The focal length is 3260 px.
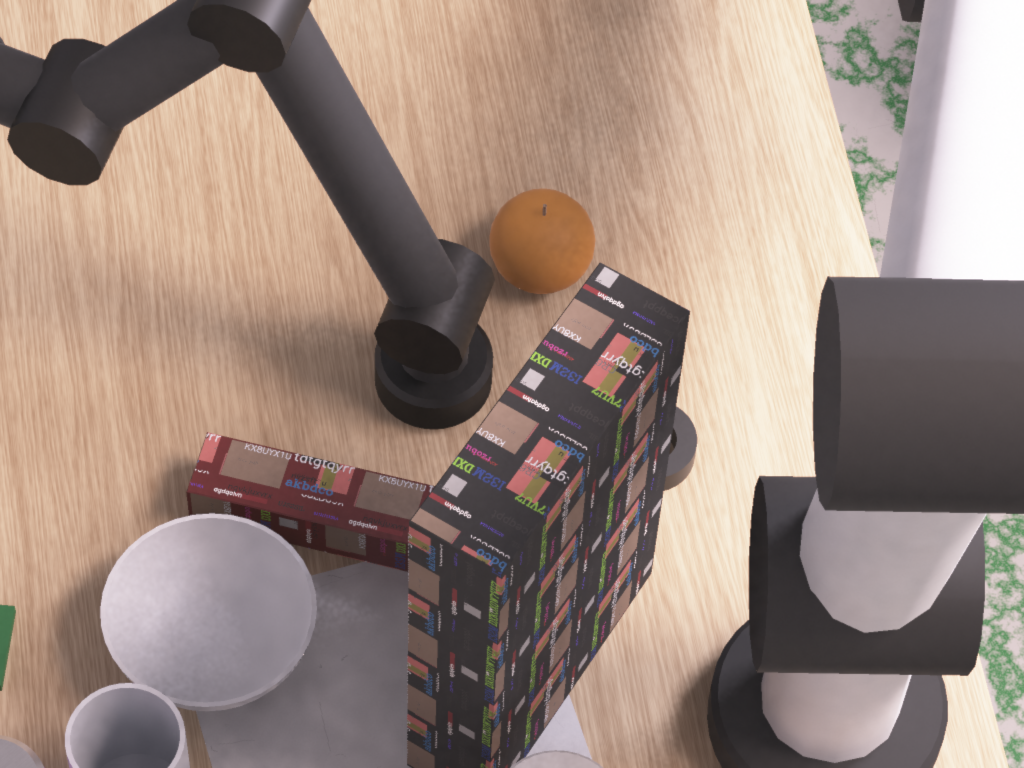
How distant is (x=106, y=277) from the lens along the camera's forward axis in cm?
214.2

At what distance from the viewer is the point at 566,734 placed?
6.509 ft

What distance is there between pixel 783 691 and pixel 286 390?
0.404 metres

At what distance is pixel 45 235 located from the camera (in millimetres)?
2157

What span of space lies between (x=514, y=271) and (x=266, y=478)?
0.719ft

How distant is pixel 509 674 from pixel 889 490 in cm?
38.7

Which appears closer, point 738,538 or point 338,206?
point 338,206

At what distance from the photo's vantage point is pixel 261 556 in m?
2.011

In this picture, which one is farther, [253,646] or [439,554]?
[253,646]

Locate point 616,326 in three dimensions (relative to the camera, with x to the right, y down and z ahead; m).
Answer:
(0.057, -0.031, 1.766)

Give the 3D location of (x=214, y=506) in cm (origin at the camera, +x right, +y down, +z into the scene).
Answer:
(-18.5, 7.6, 202.6)

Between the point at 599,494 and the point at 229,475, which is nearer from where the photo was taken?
the point at 599,494

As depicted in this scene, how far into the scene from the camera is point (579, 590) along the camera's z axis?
6.153 feet

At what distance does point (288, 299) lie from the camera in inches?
84.15

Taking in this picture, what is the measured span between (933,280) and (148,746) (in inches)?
25.83

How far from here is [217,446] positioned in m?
2.035

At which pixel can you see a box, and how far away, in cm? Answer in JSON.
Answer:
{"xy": [542, 528], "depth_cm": 171.6}

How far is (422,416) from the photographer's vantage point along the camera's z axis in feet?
6.801
